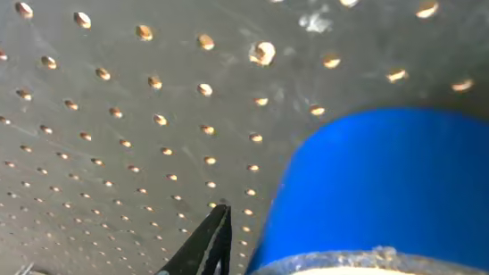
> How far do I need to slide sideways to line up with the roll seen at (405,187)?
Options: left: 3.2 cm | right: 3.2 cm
right: 3.2 cm
